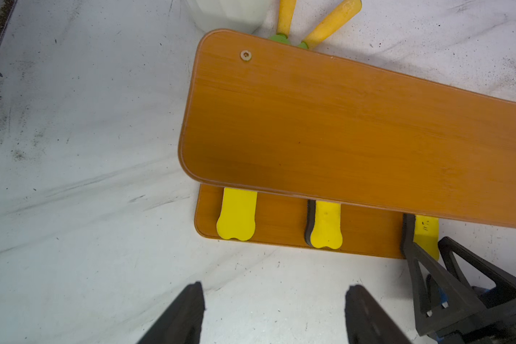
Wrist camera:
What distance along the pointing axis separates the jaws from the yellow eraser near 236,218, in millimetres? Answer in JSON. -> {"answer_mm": 136}
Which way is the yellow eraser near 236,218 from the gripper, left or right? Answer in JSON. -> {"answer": "left"}
